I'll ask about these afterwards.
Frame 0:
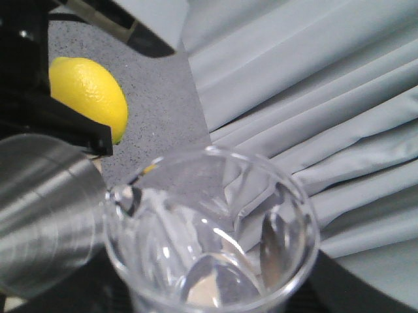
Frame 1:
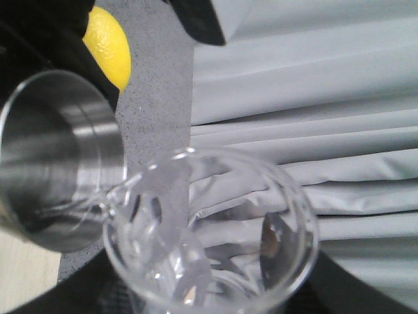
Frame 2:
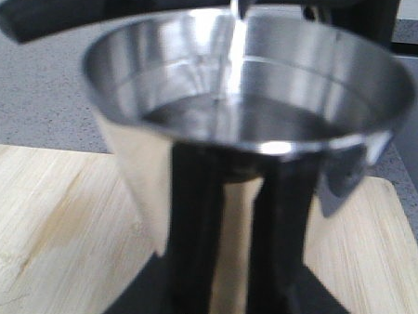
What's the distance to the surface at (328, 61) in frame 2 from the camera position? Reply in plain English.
Roughly 92 mm.
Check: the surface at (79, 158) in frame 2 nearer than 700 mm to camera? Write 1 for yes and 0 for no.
1
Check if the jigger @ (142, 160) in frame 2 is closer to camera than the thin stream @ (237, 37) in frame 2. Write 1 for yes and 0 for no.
1
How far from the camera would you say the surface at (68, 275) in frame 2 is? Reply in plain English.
Depth: 232 mm.
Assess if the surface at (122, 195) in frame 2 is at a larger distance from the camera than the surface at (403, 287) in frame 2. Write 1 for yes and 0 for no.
1
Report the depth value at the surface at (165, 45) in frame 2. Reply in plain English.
Maybe 89 mm.
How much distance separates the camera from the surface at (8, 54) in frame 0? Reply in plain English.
118 mm.
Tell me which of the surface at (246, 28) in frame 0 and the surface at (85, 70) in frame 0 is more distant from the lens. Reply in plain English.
The surface at (246, 28) in frame 0 is deeper.
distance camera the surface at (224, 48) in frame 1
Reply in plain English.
706 mm, roughly.
